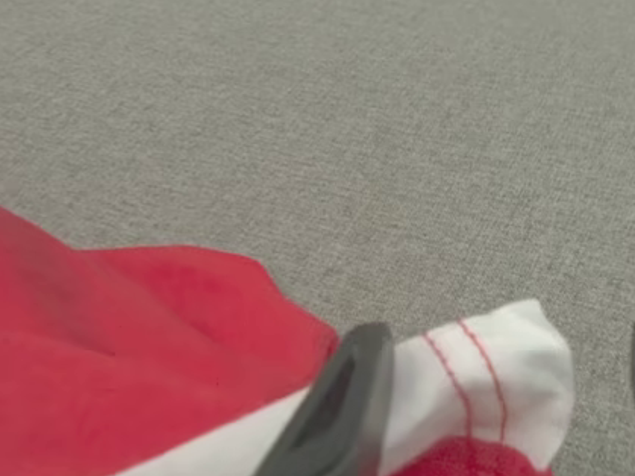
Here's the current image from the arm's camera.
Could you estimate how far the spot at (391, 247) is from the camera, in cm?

21.4cm

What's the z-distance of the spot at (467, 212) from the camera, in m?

0.216m

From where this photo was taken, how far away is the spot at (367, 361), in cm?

10.2cm

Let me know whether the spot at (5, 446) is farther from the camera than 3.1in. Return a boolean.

True

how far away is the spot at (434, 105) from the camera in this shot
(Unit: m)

0.258m

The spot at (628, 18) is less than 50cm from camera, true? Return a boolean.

True

